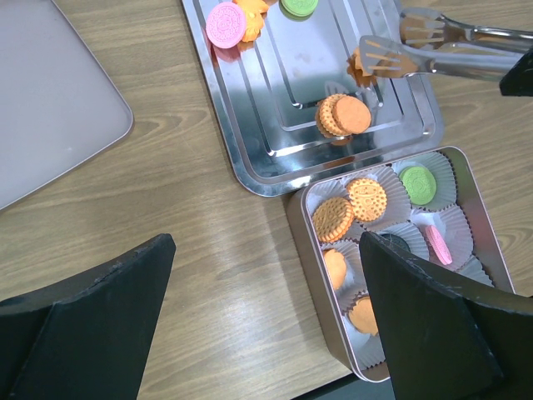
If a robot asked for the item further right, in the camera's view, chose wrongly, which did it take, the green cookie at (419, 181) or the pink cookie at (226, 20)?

the pink cookie

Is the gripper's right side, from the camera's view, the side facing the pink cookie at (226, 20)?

no

